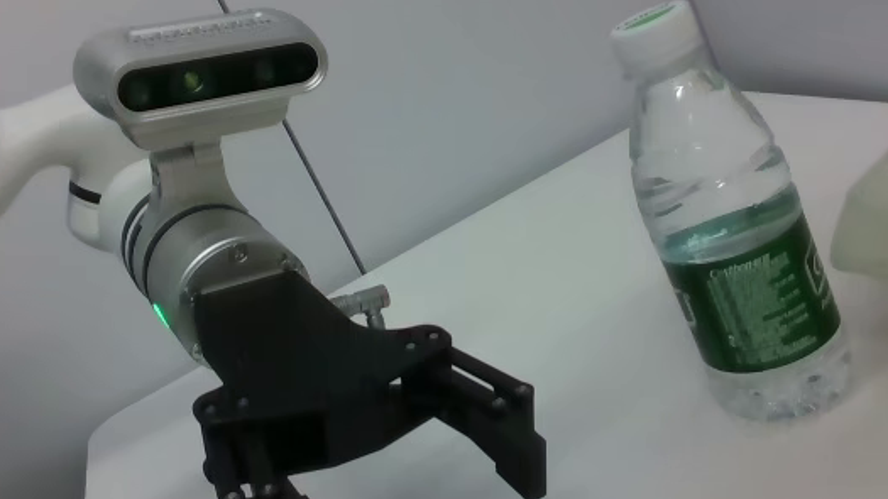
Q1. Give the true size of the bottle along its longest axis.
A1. 17.8 cm

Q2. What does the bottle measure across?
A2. 5.9 cm

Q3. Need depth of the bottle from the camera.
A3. 40.4 cm

